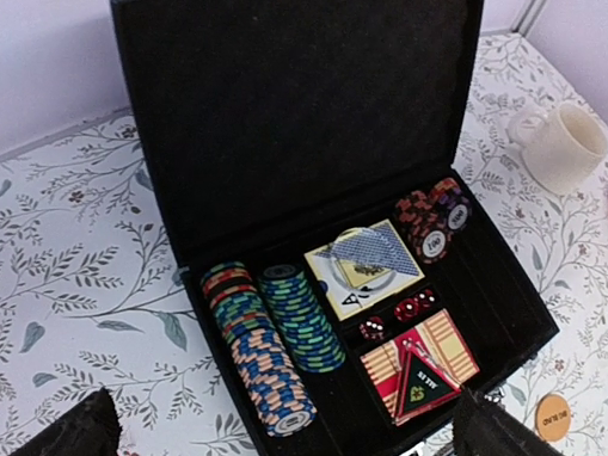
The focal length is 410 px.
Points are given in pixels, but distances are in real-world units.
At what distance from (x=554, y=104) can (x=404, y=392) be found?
55.3cm

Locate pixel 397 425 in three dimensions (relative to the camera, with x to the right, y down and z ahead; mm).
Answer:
(73, 154, 287)

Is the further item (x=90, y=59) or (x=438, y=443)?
(x=90, y=59)

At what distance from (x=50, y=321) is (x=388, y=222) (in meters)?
0.32

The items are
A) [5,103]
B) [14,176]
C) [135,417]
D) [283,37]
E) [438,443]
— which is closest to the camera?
[283,37]

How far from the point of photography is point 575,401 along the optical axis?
340 mm

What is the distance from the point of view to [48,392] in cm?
27.1

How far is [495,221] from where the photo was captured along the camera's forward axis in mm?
430

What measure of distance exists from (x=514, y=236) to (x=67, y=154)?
1.644ft

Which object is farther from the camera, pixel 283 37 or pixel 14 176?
pixel 14 176

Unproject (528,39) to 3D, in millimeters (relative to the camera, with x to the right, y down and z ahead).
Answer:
(482, -393, 713)

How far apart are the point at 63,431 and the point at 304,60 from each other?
0.26m

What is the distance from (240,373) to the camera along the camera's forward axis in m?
0.28

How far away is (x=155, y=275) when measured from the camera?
0.34m

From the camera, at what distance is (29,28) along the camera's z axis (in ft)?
0.93

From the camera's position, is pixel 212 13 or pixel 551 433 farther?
pixel 551 433

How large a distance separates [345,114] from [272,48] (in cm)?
8.7

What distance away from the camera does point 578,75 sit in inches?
25.29

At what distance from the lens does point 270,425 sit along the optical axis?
0.27 meters

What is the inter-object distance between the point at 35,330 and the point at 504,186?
1.722ft

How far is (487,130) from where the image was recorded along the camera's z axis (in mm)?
501

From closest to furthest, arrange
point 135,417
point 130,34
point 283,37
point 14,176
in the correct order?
point 130,34 → point 283,37 → point 135,417 → point 14,176

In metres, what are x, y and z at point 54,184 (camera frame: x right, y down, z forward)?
(-0.254, -0.043, 0.360)
